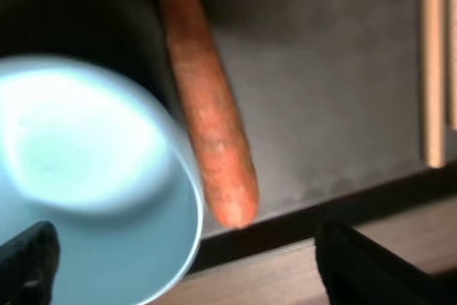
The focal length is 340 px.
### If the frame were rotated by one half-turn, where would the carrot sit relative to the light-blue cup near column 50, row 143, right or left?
left

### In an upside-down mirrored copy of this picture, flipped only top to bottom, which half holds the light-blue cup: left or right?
left

